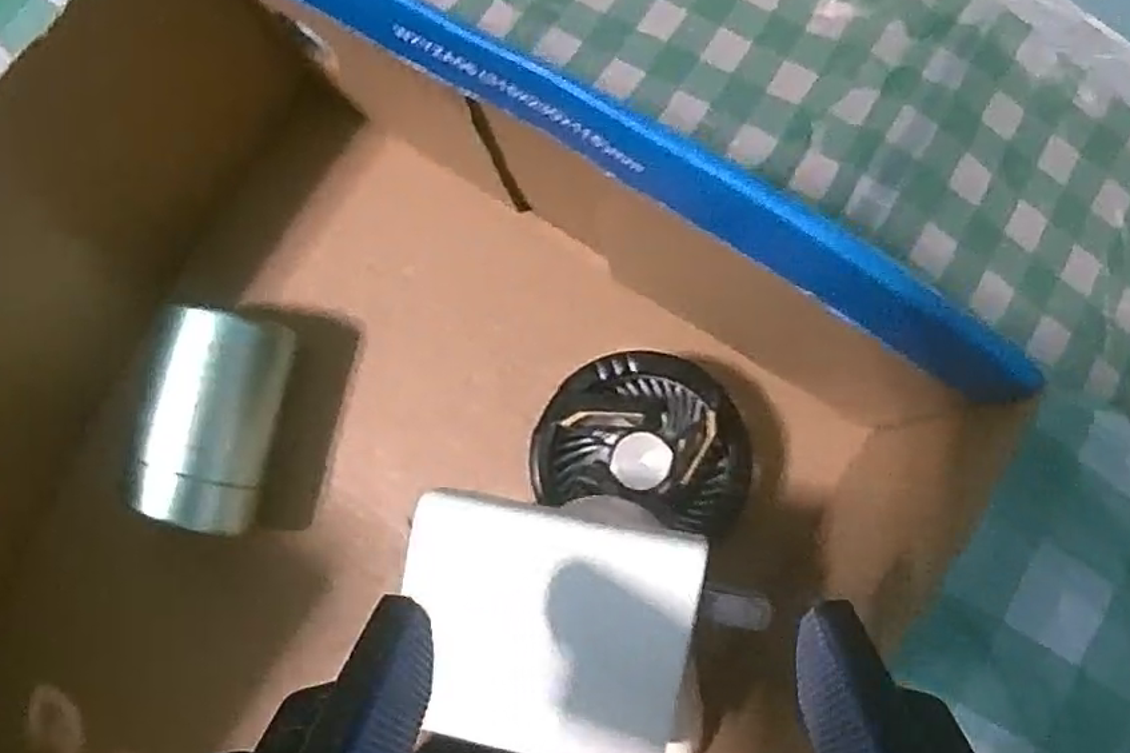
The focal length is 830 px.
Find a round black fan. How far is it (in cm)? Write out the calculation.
Position in the image: (649, 430)
Endpoints: (540, 416), (749, 457)
Span in pixels = √((749 - 540)² + (457 - 416)²) = 213 px
Physical span ≈ 5.6 cm
Depth = focal length · physical span / span in pixels = 830 · 5.6 / 213 = 21.8 cm
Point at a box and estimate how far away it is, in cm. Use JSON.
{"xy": [242, 123], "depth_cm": 23.4}
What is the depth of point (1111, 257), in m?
0.58
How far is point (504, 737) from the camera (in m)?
0.15
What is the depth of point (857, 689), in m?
0.09
